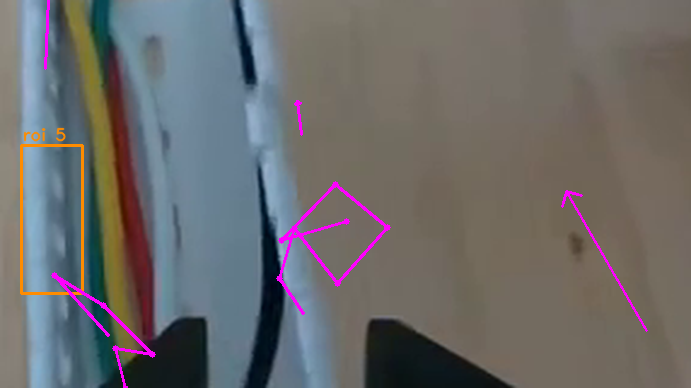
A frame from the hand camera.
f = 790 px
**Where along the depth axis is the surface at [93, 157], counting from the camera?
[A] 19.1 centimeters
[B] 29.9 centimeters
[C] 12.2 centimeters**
A

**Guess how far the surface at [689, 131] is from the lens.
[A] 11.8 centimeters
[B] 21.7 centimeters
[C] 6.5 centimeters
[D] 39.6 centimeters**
B

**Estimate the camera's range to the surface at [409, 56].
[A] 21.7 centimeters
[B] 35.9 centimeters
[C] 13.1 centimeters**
A

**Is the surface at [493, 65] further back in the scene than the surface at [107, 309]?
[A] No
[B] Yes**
B

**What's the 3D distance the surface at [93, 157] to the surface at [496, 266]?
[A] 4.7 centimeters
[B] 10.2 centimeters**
B

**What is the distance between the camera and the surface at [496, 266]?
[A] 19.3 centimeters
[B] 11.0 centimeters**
A

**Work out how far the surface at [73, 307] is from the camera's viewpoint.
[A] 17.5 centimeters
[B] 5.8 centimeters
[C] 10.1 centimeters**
A

